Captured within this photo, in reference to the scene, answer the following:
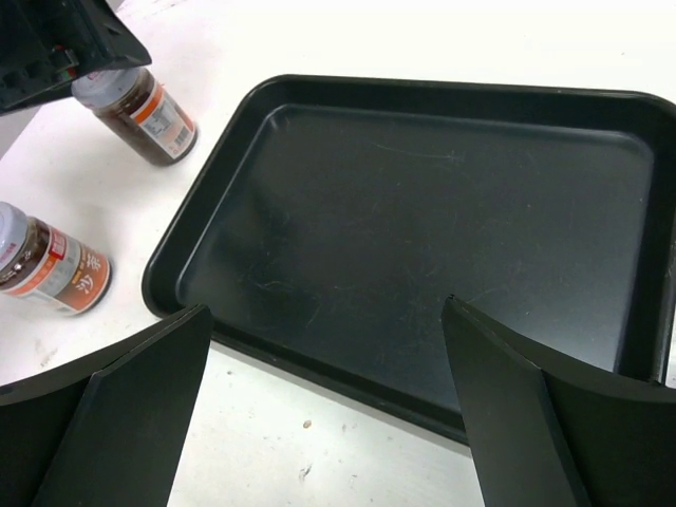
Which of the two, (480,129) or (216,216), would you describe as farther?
(216,216)

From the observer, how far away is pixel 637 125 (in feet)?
0.882

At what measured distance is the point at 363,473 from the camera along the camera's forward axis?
240 mm

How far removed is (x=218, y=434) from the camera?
0.910 feet

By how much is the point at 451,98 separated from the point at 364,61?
0.113 meters

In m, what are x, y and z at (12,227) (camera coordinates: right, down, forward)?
(-0.234, -0.021, 0.292)

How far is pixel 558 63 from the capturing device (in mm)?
319

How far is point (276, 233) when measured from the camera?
334 millimetres

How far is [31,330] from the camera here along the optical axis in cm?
37.6

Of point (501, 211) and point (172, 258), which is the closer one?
point (501, 211)

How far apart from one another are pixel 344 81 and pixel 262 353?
0.762 ft

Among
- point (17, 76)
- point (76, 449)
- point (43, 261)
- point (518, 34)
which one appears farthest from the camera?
point (518, 34)

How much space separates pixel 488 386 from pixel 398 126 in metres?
0.277

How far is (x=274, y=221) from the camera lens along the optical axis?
1.118ft

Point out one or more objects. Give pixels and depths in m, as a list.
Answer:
- tray (424, 210): 0.301 m

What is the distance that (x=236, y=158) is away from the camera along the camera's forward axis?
37.7 cm

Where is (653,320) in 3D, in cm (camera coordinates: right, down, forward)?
(16.2, 3.3, 21.2)

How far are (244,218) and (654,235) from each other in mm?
287
